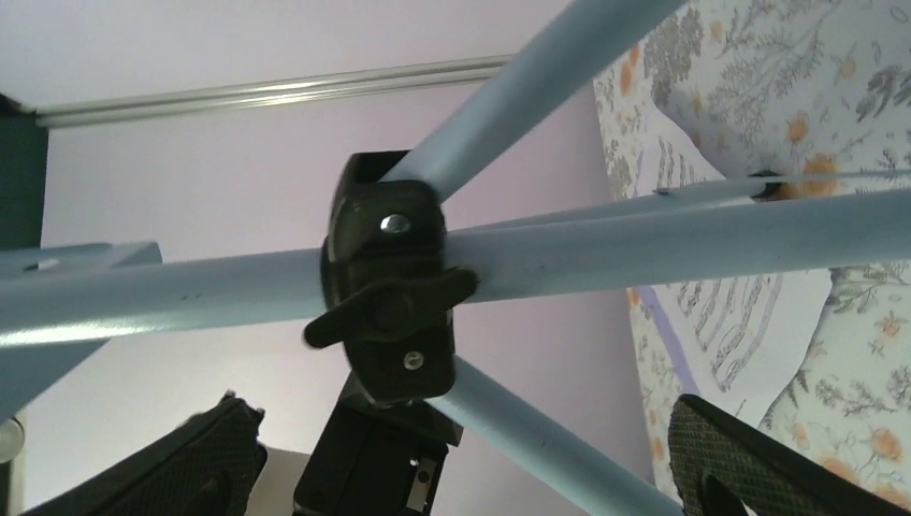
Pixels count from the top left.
**Is the stand leg at (554, 456) left or right of the gripper, and by how much?**
right by 21 mm

**Is the white page left or right of the gripper, and by how much?**
right by 234 mm

**Robot self-check: advance 500 mm in gripper direction; still short of the white page?**
no

**How far off is the stand leg at (554, 456) from whoever took this picture?**
109 mm

